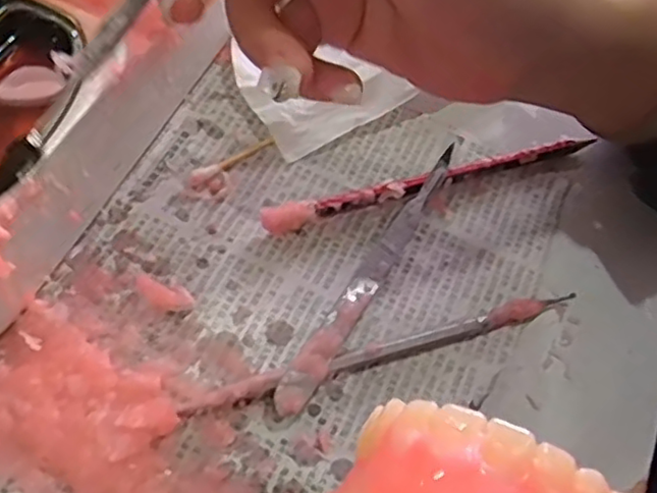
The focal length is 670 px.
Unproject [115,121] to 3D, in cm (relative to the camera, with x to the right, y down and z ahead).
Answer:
(-7.8, -4.6, 24.3)

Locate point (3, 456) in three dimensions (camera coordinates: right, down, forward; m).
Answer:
(-0.103, 0.067, 0.210)

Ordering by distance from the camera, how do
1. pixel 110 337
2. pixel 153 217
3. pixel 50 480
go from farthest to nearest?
pixel 153 217 → pixel 110 337 → pixel 50 480

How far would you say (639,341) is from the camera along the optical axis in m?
0.270

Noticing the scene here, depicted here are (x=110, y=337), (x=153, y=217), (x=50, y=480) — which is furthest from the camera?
(x=153, y=217)

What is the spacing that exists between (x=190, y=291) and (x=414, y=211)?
0.093 metres

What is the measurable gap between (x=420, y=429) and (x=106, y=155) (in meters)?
0.179

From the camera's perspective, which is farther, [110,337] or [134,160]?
[134,160]

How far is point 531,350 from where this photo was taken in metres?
0.260

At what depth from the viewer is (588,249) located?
290 mm

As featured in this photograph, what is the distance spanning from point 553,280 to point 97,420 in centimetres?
18.3

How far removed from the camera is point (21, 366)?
225mm

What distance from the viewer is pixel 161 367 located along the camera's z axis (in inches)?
9.19

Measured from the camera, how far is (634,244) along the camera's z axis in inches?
11.51

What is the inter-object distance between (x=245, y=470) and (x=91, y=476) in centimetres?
4.9

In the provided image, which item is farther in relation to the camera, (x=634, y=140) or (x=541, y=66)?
(x=634, y=140)

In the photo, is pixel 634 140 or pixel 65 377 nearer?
pixel 65 377

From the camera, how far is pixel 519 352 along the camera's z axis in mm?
257

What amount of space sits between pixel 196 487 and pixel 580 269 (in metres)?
0.176

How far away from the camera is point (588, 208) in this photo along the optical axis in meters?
0.302

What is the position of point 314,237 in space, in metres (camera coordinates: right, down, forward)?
(-0.006, -0.003, 0.271)

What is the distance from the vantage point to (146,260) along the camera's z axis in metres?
0.254

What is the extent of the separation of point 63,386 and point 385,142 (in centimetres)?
16.7
